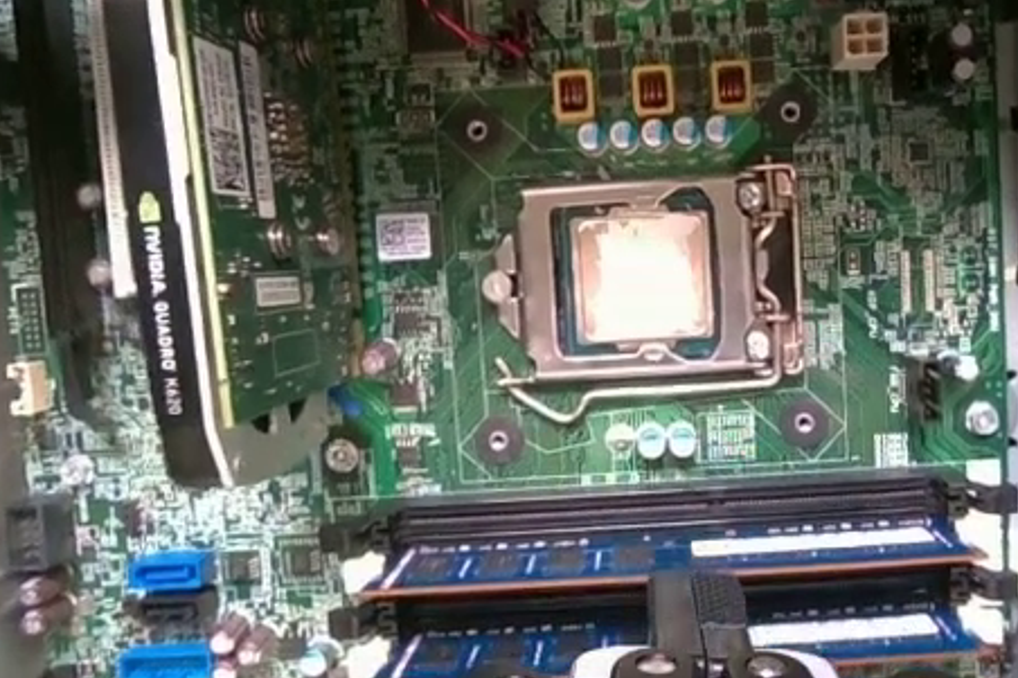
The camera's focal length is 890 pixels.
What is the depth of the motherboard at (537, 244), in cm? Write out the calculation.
Physical size ≈ 24.4 cm
Opposite edges: (8, 293), (997, 203)
Size in pixels = √((997 − 8)² + (293 − 203)²) = 993 px
Distance = focal length × physical size ÷ size in pixels = 890 × 24.4 ÷ 993 = 21.9 cm
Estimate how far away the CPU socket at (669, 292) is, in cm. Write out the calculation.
Physical size ≈ 7.3 cm
Opposite edges: (496, 310), (799, 280)
Size in pixels = √((799 − 496)² + (310 − 280)²) = 304 px
Distance = focal length × physical size ÷ size in pixels = 890 × 7.3 ÷ 304 = 21.4 cm
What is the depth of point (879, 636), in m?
0.20
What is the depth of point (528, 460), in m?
0.22
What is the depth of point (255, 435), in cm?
16.4
